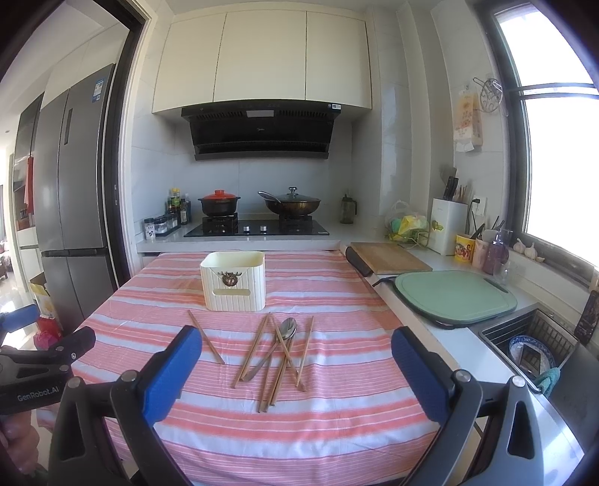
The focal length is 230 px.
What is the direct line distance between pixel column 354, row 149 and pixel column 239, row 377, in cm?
148 centimeters
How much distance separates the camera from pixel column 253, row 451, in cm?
22 centimeters
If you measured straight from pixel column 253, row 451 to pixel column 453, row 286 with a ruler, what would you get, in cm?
63 centimeters
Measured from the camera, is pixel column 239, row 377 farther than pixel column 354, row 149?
no
